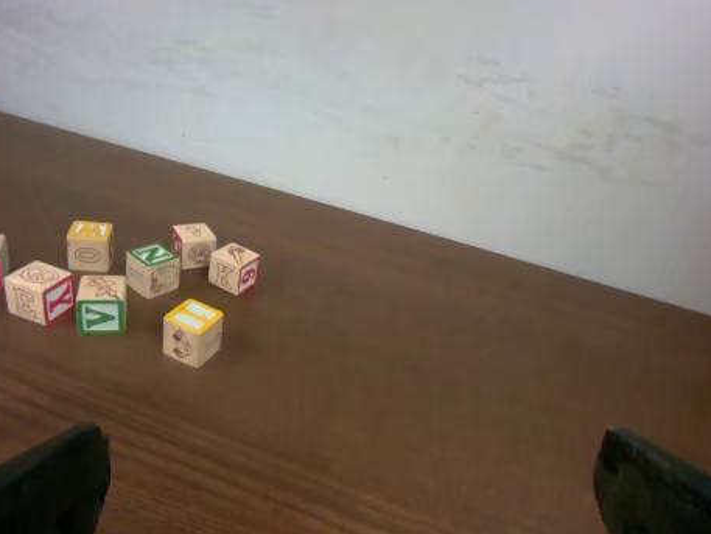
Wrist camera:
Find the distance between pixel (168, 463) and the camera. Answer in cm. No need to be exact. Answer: 28 centimetres.
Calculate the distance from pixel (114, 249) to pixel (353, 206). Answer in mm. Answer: 298 millimetres.
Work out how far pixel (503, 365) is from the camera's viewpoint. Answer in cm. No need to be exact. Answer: 43 centimetres.
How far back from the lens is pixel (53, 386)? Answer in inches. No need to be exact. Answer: 12 inches.
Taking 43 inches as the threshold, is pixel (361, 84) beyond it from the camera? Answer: No.
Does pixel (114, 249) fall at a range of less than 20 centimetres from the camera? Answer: No.
